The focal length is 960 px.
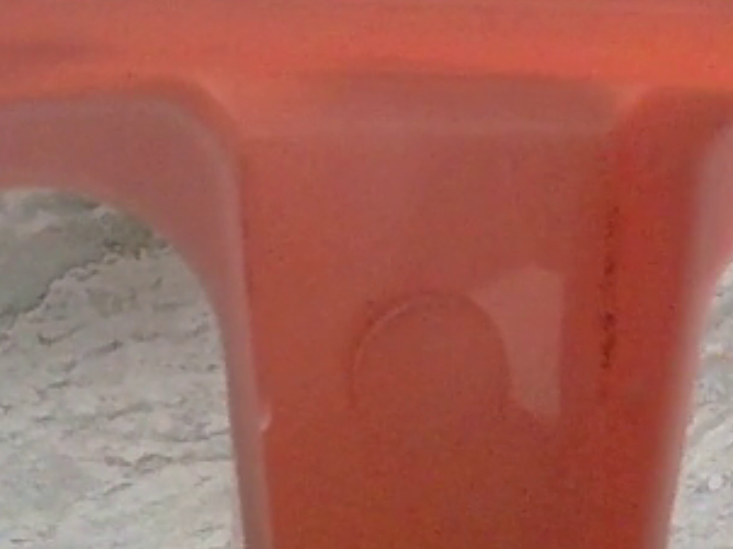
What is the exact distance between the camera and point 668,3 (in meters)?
0.083

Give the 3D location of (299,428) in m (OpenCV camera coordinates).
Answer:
(-0.004, 0.009, 0.055)

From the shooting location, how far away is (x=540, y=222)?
0.052 meters

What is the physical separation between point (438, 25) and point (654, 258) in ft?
0.125

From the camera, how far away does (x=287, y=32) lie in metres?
0.079

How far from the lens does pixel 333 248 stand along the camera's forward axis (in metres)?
0.052

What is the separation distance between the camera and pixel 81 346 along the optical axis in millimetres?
114

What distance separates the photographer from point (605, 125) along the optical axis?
0.051 metres

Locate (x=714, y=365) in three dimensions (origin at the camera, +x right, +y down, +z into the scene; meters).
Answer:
(0.049, 0.013, 0.131)

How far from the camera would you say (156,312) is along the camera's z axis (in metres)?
0.113

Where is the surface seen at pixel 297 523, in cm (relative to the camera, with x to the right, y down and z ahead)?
(-0.4, 1.5, 5.7)

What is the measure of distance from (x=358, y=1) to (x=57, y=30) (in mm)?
25

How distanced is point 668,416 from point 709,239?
10 mm

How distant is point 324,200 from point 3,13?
43 millimetres

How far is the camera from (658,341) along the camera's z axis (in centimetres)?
5.1

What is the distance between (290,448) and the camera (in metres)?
0.055
